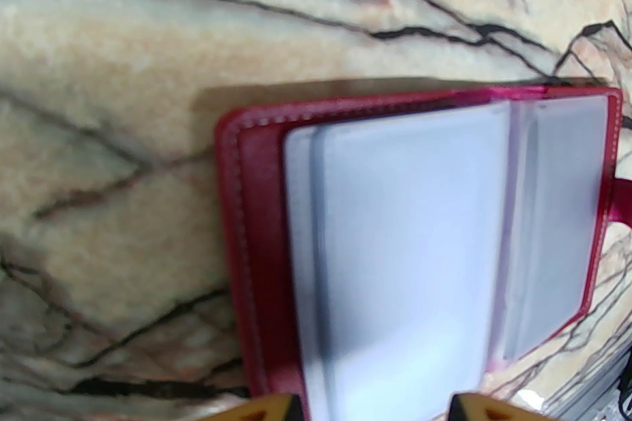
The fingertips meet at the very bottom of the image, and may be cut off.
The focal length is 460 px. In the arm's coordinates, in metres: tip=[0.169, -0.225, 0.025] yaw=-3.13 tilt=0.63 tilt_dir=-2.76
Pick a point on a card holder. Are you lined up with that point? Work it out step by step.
Card holder: at (412, 239)
Going straight down, the gripper lands at: (324, 370)
Error right in the image: about 0.023 m
Error up in the image: about 0.030 m
Image right, in the arm's axes = (cos(yaw), sin(yaw)) = (cos(-3.13), sin(-3.13)) = (-1.000, -0.012)
Image up, in the arm's axes = (-sin(yaw), cos(yaw)) = (0.012, -1.000)
Move = error right * image right + error up * image up = 0.023 * (-1.000, -0.012) + 0.030 * (0.012, -1.000) = (-0.023, -0.030) m
Goal = tip + move = (0.169, -0.225) + (-0.023, -0.030) = (0.146, -0.255) m
Distance to move = sqrt((-0.023)^2 + (-0.030)^2) = 0.038 m
Lined up (within 0.02 m)? 0.038 >= 0.02, so no
